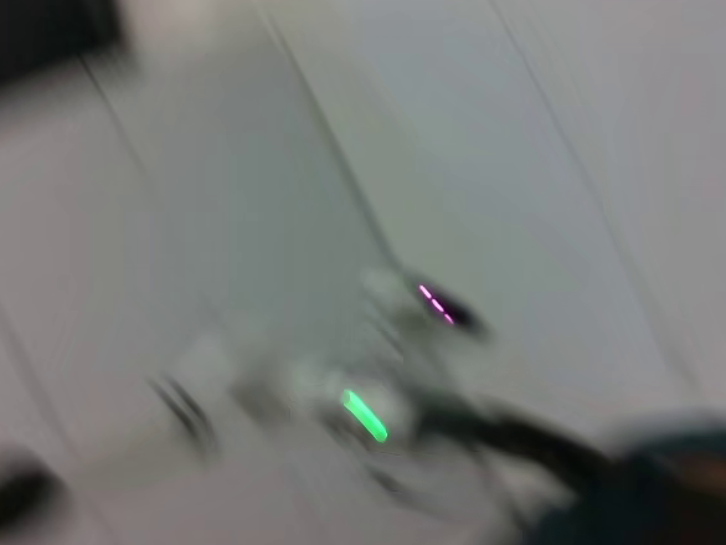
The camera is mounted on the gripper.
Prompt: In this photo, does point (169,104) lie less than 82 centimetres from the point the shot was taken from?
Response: No.

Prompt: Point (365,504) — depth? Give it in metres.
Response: Approx. 1.114 metres.

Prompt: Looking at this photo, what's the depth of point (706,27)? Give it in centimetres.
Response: Approx. 48.4 centimetres.

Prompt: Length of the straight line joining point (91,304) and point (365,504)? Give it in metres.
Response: Approx. 0.498 metres.

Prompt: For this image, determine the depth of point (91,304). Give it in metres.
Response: Approx. 1.108 metres.

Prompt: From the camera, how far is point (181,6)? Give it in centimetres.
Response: Approx. 114.2 centimetres.

